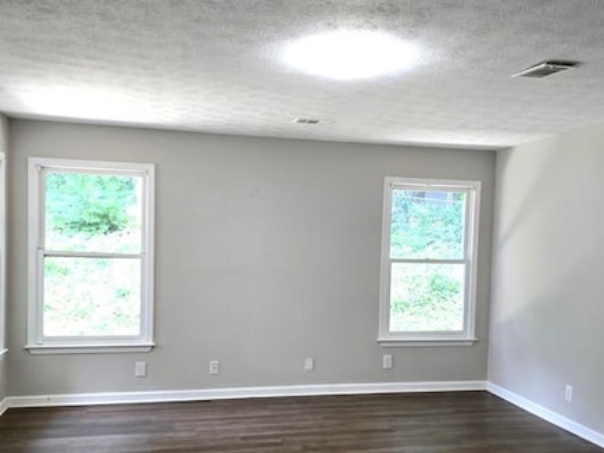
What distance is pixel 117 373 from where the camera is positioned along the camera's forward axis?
4.70 m

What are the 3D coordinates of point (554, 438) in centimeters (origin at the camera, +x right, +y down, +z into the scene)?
(186, 156, 405)

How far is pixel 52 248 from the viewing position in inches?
182

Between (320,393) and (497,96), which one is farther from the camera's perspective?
(320,393)

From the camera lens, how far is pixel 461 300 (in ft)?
17.8

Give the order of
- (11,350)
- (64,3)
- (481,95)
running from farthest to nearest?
(11,350) → (481,95) → (64,3)

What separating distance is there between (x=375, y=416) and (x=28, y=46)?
3510 mm

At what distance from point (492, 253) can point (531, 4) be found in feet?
12.0

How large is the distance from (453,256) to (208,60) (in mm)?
3380

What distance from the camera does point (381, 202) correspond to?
5.22 meters

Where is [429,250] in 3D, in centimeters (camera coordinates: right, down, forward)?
(121, 23, 535)

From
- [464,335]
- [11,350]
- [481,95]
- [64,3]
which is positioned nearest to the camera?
[64,3]

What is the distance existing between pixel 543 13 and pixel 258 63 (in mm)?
1315

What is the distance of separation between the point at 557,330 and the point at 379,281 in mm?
1561

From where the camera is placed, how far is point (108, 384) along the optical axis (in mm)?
4693

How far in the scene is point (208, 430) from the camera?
13.4ft

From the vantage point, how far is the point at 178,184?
15.8 ft

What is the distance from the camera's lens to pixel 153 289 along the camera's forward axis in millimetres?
4753

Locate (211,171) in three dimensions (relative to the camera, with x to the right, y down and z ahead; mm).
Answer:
(-770, -462, 4897)

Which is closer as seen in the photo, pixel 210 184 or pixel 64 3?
pixel 64 3

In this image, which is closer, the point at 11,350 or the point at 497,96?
the point at 497,96

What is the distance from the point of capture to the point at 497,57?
268 centimetres

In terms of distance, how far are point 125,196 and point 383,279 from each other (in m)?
2.39
